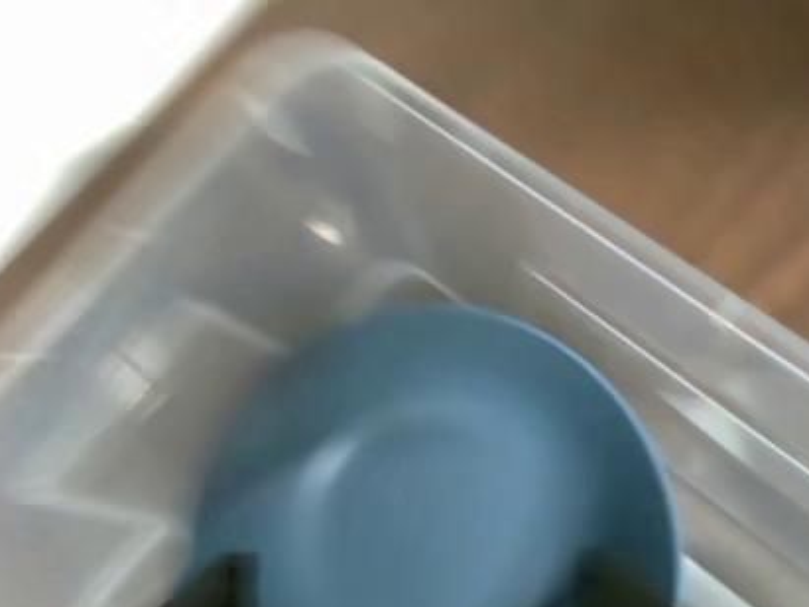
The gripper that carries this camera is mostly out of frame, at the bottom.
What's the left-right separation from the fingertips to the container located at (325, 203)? Taken left-right from the claw, the container is located 0.028 m to the left.
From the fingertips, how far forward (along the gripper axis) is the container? Depth-wise, along the approach, the container lies in front of the fingers by 0.176 m.
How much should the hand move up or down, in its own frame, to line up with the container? In the end effector frame, the vertical misalignment between the approach axis and the container is 0.016 m up.
